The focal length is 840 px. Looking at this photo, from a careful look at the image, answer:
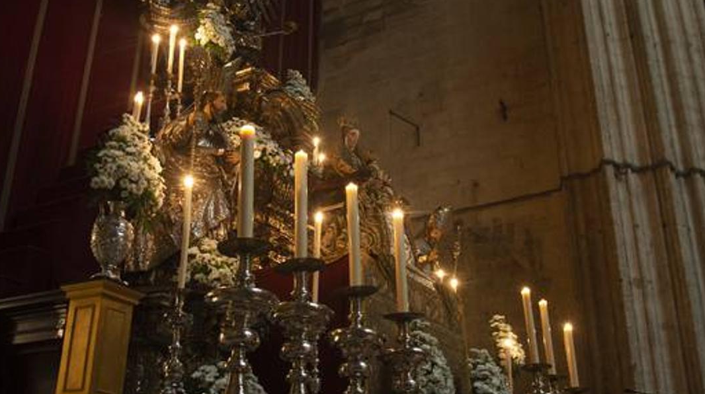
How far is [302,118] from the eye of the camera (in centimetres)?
504

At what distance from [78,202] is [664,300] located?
4.46m

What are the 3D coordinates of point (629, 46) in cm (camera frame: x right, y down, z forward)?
(248, -135, 753)

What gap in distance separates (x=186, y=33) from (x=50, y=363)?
257 cm

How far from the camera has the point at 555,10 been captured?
817cm

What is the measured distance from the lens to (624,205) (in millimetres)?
6808

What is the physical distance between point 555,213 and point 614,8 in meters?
1.98

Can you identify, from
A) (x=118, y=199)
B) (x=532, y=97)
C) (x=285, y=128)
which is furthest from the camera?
(x=532, y=97)

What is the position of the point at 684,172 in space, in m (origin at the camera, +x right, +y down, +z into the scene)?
(2.73, -0.20, 6.91)

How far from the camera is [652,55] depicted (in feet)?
24.1

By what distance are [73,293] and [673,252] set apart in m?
5.08

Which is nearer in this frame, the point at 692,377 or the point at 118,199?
the point at 118,199

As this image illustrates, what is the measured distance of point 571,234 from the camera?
7.07m

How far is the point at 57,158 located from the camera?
16.4 feet

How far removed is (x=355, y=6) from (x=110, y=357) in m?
8.02

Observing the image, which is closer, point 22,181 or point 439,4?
point 22,181

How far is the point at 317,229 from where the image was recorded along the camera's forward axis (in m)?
3.25

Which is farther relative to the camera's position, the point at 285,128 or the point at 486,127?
the point at 486,127

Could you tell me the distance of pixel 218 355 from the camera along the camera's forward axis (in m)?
3.50

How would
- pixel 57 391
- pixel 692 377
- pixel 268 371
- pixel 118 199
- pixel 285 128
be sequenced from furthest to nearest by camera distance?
pixel 692 377
pixel 285 128
pixel 268 371
pixel 118 199
pixel 57 391

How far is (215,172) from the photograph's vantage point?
4439 millimetres

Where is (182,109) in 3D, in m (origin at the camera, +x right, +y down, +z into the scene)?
(-1.00, -0.52, 4.91)

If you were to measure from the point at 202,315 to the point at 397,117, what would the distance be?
19.2ft
